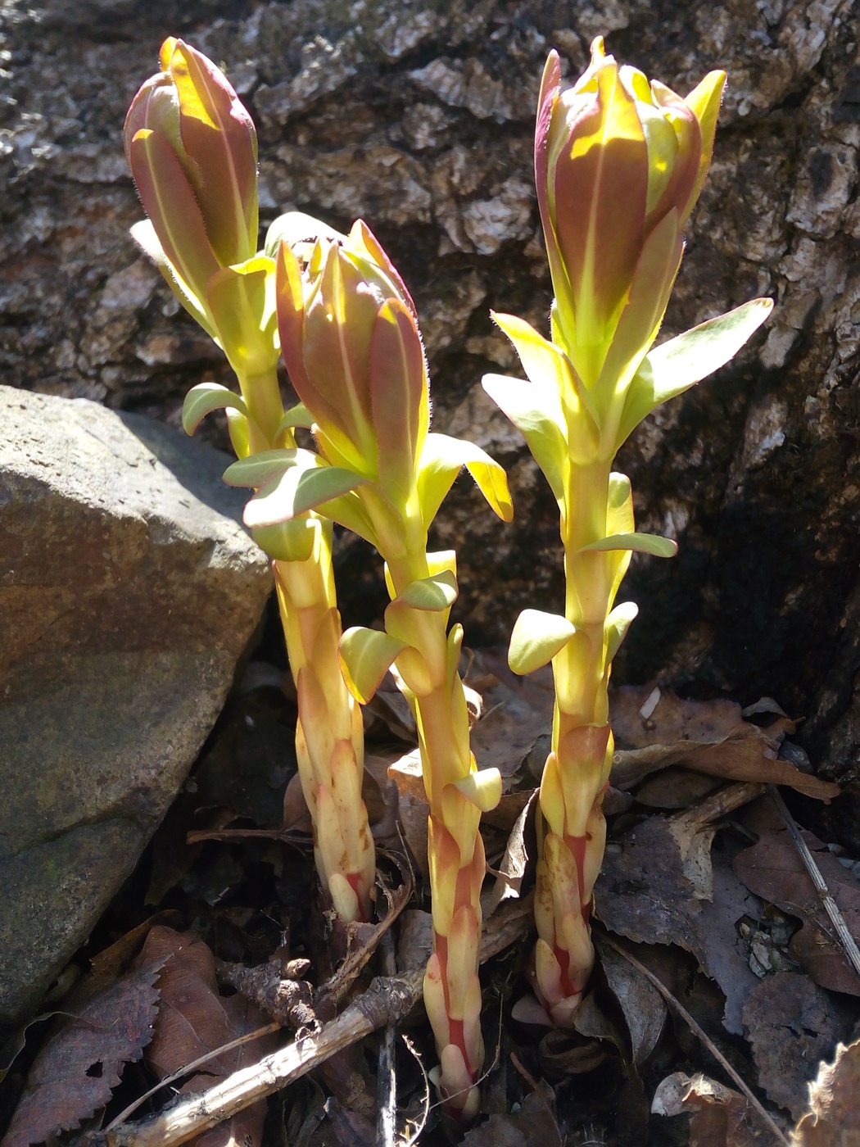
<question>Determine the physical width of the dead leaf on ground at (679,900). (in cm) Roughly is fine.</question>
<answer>4 centimetres</answer>
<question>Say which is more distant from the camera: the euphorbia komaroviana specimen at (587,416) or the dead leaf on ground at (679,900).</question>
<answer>the dead leaf on ground</answer>
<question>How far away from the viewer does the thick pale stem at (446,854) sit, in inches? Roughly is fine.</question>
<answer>10 inches</answer>
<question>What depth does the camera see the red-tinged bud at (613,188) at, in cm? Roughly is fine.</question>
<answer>21 centimetres</answer>
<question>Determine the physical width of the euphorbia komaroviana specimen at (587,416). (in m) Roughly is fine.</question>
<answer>0.04 metres</answer>
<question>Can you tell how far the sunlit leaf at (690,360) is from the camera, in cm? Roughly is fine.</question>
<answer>23 centimetres</answer>
